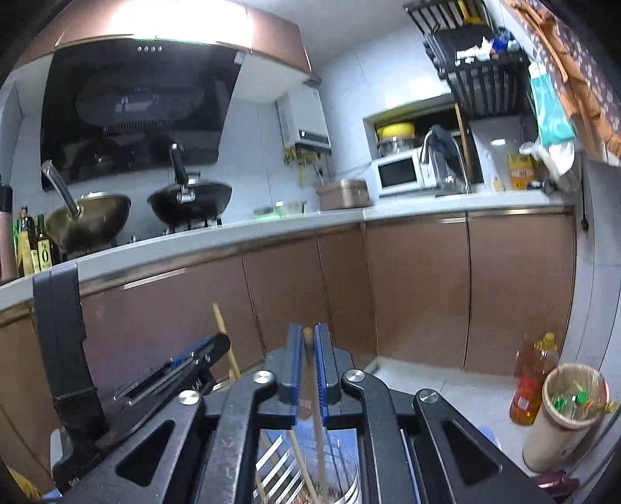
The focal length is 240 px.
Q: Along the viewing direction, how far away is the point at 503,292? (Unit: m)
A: roughly 0.633 m
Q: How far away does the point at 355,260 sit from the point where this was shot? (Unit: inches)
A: roughly 37.8 in
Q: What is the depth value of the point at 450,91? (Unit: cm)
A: roughly 92.8 cm
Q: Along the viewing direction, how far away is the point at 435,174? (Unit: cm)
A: roughly 111.9 cm
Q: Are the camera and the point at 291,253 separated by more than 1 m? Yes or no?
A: no
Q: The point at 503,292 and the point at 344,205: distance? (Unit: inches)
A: roughly 38.3 in
